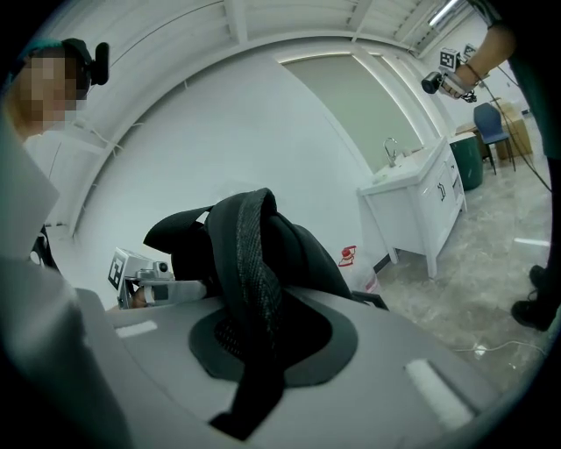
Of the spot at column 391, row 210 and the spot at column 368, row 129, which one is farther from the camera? The spot at column 368, row 129
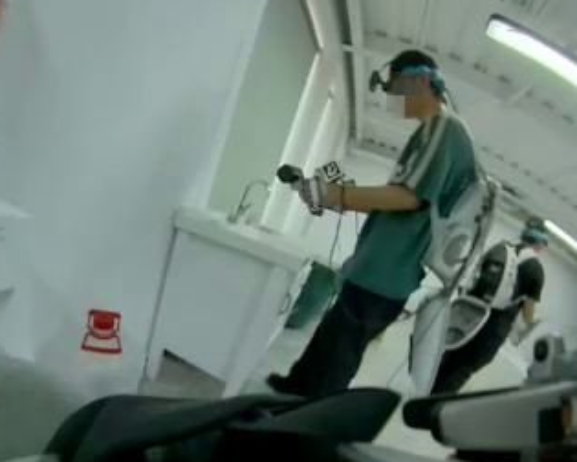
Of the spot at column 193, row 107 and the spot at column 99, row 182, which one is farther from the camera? The spot at column 193, row 107
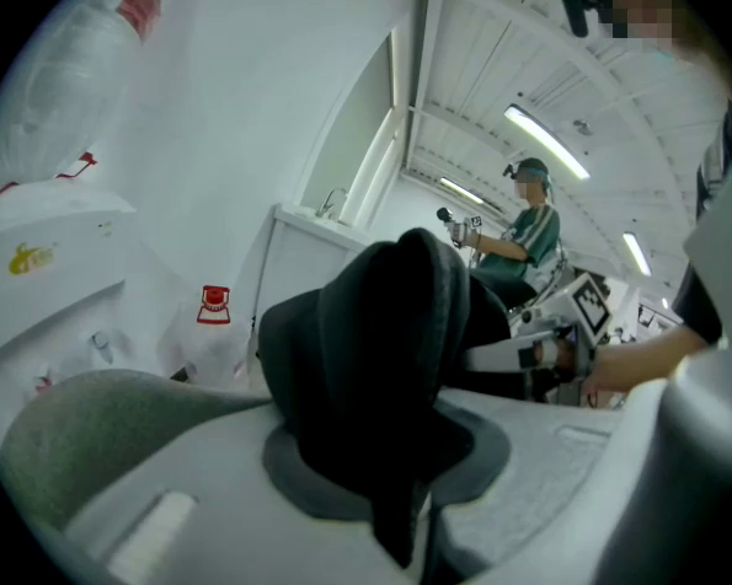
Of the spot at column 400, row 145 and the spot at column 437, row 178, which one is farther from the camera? The spot at column 437, row 178
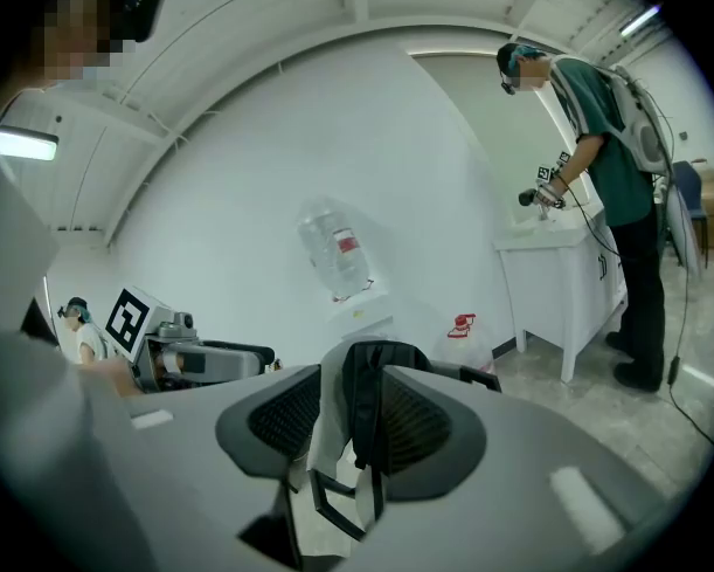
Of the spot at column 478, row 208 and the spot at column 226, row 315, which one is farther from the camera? The spot at column 226, row 315
